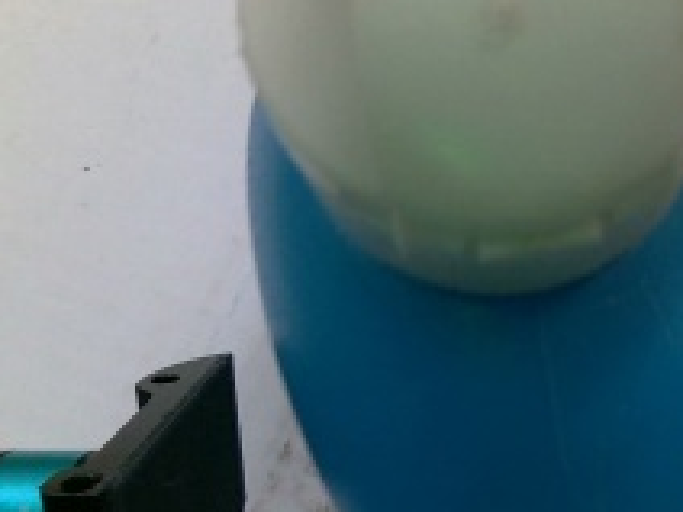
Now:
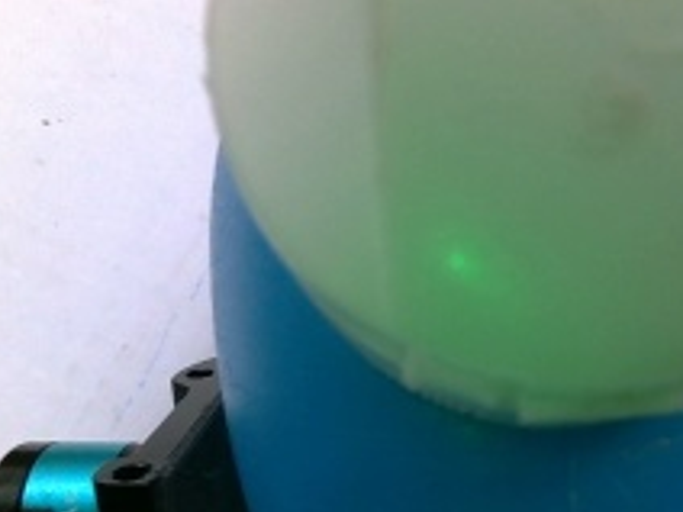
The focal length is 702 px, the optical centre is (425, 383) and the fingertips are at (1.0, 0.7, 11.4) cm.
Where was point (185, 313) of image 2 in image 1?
[225, 330]
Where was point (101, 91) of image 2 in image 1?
[135, 136]
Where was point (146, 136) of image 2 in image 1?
[178, 172]
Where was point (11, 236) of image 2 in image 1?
[63, 275]
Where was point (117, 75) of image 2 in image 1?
[149, 120]
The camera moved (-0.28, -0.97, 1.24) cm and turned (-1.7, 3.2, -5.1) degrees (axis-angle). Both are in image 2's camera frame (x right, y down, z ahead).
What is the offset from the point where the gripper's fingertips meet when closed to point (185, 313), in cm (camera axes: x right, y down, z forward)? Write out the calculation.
Match in image 1: (225, 330)
Lens distortion: small
With the camera's turn undone = (225, 330) rotated by (1.7, -3.2, 5.1) degrees = (188, 288)
Parallax in y = 288 − 313 = -25 px
Pixels from centre = 288 − 383 = -95 px
Depth = (focal length × move down − pixels from centre × move ahead) ÷ parallax = (702 × (-0.97) − (-95) × 1.24) ÷ (-25) = (-680.94 − (-117.8)) ÷ (-25) = -563.14 ÷ (-25) = 22.5 cm
Right of the camera = (x − centre x) × depth ÷ focal length = (185 − 425) × 22.5 ÷ 702 = -7.7 cm
Down from the camera = (y − centre y) × depth ÷ focal length = (313 − 383) × 22.5 ÷ 702 = -2.2 cm
Offset = (right, down, depth) − fingertips = (-7.7, -2.2, 22.5) − (1.0, 0.7, 11.4) = (-8.7, -2.9, 11.1) cm
Would the fingertips close on that exact spot? no
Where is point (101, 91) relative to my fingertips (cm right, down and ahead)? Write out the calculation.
Match in image 1: (135, 136)
Lens distortion: small, but the point shifts too little to triangulate reliably
Estimated depth ≈ 23.9 cm
Right of the camera = (x − centre x) × depth ÷ focal length = (101 − 425) × 23.9 ÷ 702 = -11.0 cm
Down from the camera = (y − centre y) × depth ÷ focal length = (91 − 383) × 23.9 ÷ 702 = -9.9 cm
Offset = (right, down, depth) − fingertips = (-11.0, -9.9, 23.9) − (1.0, 0.7, 11.4) = (-12.0, -10.6, 12.5) cm
Would the fingertips close on that exact spot? no
